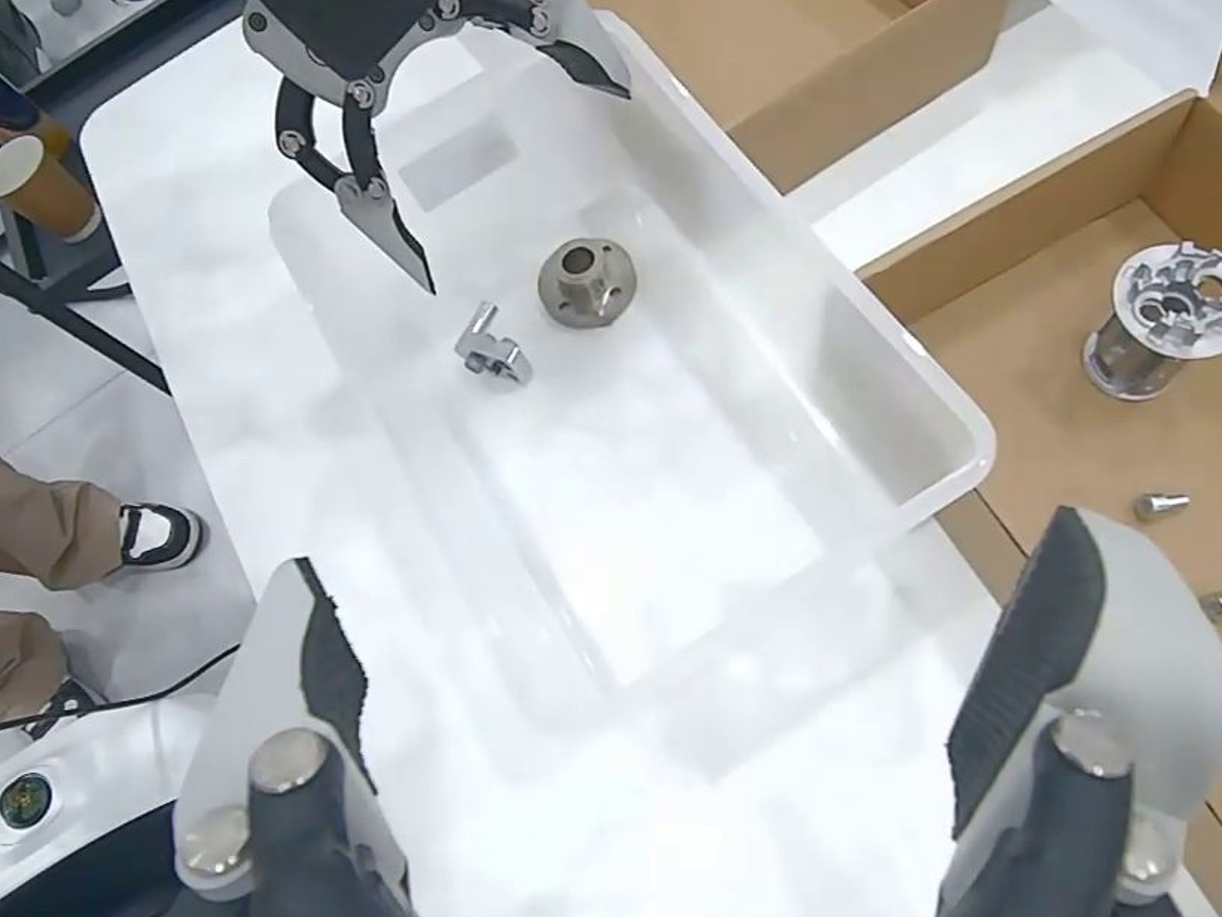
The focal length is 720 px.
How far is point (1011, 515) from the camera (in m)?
0.34
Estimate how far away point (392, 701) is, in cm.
34.4
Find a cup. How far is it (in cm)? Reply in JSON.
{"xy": [40, 186], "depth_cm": 69.6}
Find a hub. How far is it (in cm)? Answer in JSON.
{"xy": [578, 283], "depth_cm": 38.7}
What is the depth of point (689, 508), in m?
0.36
